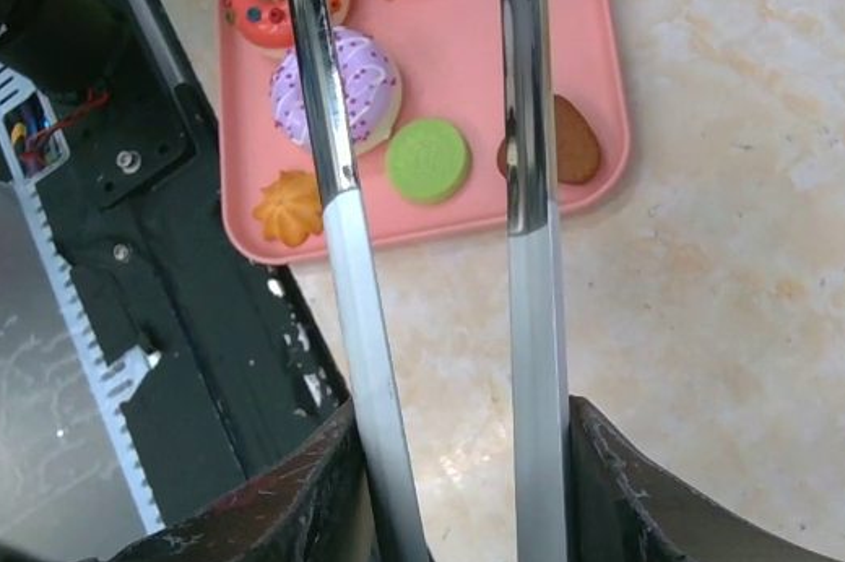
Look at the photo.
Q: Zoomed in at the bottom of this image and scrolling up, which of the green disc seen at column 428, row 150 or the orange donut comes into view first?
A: the green disc
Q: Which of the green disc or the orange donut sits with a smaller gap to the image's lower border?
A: the green disc
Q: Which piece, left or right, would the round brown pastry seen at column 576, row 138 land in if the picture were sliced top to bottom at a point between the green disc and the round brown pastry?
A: right
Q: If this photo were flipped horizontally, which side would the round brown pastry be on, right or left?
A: left
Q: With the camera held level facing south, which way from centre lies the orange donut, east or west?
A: east
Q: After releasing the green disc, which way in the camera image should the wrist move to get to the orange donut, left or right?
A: left
